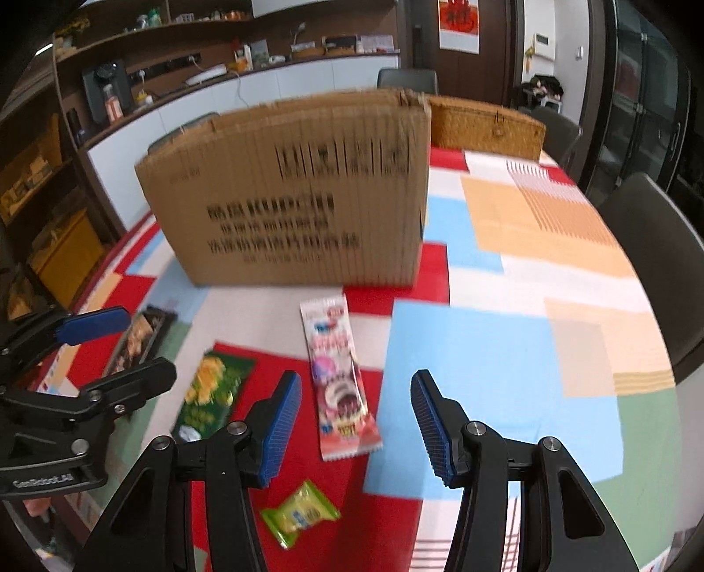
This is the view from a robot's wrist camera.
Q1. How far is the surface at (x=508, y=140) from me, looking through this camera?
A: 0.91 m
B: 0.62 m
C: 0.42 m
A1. C: 0.42 m

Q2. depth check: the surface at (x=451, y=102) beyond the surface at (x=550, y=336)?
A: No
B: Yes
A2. B: Yes

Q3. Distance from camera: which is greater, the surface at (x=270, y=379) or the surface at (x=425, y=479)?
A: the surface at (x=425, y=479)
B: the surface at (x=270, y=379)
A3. B: the surface at (x=270, y=379)

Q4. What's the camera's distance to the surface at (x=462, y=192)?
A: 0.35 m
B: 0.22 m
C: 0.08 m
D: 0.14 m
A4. A: 0.35 m

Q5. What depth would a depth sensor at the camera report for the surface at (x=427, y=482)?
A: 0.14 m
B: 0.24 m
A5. A: 0.14 m

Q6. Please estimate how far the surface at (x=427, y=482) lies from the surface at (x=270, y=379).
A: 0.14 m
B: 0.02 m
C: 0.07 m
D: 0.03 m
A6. A: 0.14 m

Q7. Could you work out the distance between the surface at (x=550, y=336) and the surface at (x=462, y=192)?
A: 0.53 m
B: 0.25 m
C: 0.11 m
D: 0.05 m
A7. B: 0.25 m

